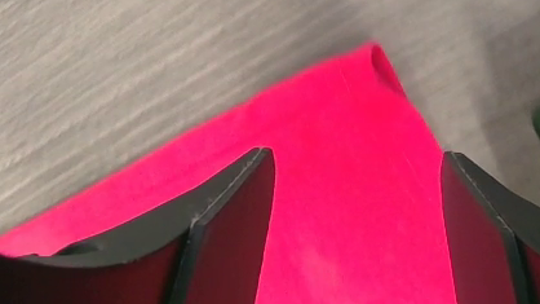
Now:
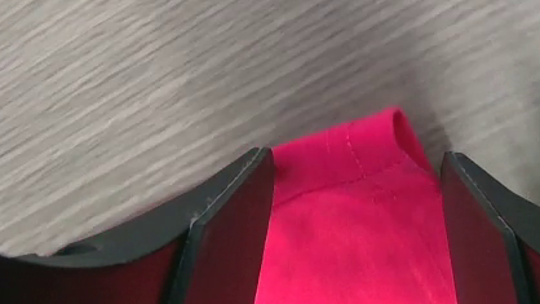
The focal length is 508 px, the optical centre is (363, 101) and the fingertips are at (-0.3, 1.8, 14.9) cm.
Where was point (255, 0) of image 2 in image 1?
out of view
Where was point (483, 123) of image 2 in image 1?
[440, 51]
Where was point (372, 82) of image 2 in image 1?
[357, 23]
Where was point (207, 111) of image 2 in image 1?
[235, 52]
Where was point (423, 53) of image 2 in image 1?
[393, 1]
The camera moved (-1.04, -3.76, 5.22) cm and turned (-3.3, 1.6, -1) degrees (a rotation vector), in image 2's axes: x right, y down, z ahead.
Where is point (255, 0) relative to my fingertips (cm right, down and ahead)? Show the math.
Same point in image 1: out of view, so can't triangulate
Depth by eye ≈ 15.3 cm
Right of the camera = (x - centre x) · depth / focal length = (255 - 363) · 15.3 / 508 = -3.3 cm
Down from the camera = (y - centre y) · depth / focal length = (0 - 101) · 15.3 / 508 = -3.0 cm
From the fingertips = (right, down, depth) - fingertips = (-3.3, -3.0, 15.3) - (-0.3, 1.8, 14.9) = (-3.0, -4.8, 0.4) cm
Between the fingers? no
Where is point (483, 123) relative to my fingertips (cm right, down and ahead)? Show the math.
Same point in image 1: (440, 51)
Lens distortion: small
Without the rotation = (440, 51) rotated by (3.3, -1.6, 1) degrees = (427, 23)
Shift in y = 23 - 123 = -100 px
Pixels from centre = 23 - 101 = -78 px
Depth = (focal length · move down - pixels from centre · move ahead) / shift = (508 · (-3.76) - (-78) · 5.22) / (-100) = (-1910.08 - (-407.16)) / (-100) = -1502.92 / (-100) = 15.0 cm
Right of the camera = (x - centre x) · depth / focal length = (483 - 363) · 15.0 / 508 = 3.5 cm
Down from the camera = (y - centre y) · depth / focal length = (123 - 101) · 15.0 / 508 = 0.6 cm
From the fingertips = (right, down, depth) - fingertips = (3.5, 0.6, 15.0) - (-0.3, 1.8, 14.9) = (3.8, -1.2, 0.1) cm
Between the fingers? maybe
